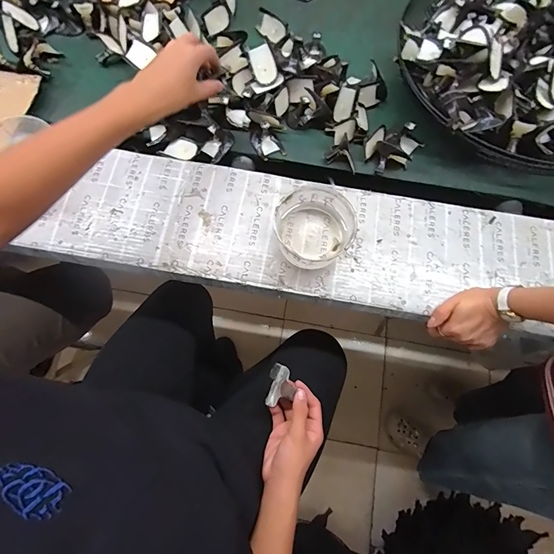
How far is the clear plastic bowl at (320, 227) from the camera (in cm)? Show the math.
Edges: (315, 184), (315, 269)
Physical size ≈ 12.9 cm
Size in the image = 269 − 184 = 85 px
Focal length ≈ 350 px
Depth = focal length × physical size ÷ size in the image = 350 × 12.9 ÷ 85 = 53.1 cm
